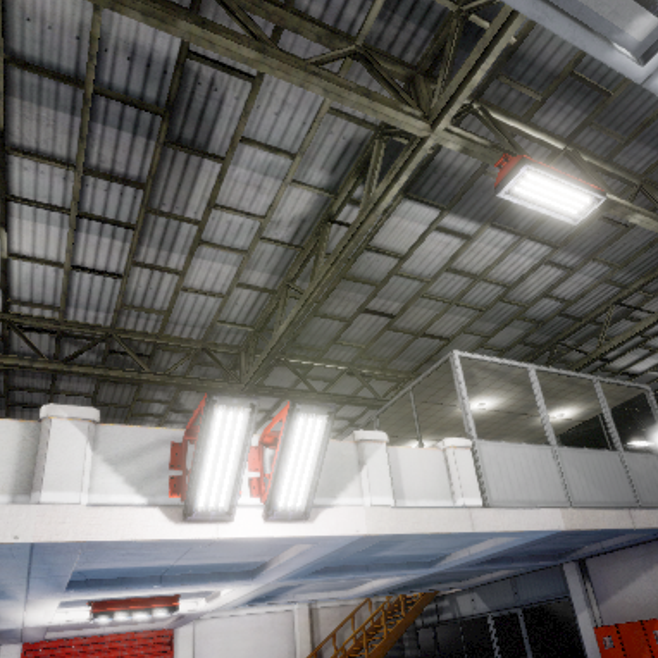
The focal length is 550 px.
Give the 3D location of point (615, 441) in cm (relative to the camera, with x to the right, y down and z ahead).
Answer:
(609, 240, 1098)

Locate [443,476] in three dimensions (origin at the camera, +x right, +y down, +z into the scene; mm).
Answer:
(1894, 2424, 8676)

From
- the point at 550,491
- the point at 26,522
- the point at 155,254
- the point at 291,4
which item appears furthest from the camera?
the point at 155,254

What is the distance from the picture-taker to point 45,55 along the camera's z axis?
23.9 ft

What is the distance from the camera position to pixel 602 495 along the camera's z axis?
996cm

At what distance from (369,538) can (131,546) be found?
315 cm

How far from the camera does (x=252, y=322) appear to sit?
41.0 feet

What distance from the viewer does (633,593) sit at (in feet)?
39.6

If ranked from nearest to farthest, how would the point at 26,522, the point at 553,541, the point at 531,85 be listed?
the point at 26,522, the point at 531,85, the point at 553,541

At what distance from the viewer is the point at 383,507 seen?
7.80 metres

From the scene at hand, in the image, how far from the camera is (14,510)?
235 inches

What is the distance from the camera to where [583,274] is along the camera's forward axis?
471 inches

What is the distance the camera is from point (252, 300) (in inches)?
465

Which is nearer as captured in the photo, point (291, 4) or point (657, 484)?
point (291, 4)

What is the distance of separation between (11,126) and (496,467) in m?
8.83

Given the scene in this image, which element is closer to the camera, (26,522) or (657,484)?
(26,522)

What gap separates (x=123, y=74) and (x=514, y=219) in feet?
22.2

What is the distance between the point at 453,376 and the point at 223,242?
4.84m

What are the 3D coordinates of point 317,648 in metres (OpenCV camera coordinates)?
(-0.32, 10.42, 17.16)

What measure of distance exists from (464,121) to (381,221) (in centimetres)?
225

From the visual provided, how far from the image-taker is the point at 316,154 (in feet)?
28.7

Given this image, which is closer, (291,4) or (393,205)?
(291,4)

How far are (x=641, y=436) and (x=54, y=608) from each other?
17.8 m
